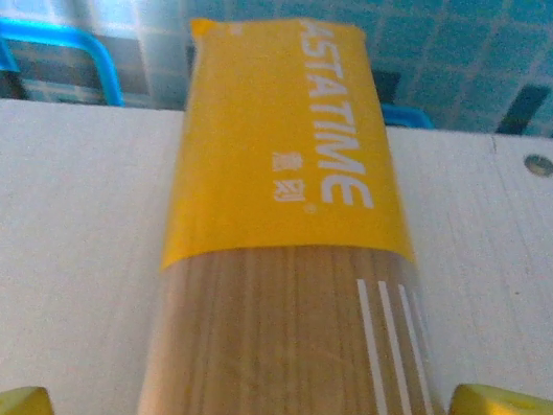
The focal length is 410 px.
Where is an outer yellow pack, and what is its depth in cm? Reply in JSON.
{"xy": [285, 159], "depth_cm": 13.2}
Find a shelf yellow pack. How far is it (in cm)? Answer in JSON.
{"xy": [287, 387], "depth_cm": 9.2}
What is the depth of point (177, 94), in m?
0.377
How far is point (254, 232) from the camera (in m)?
0.116
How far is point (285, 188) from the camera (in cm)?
12.5
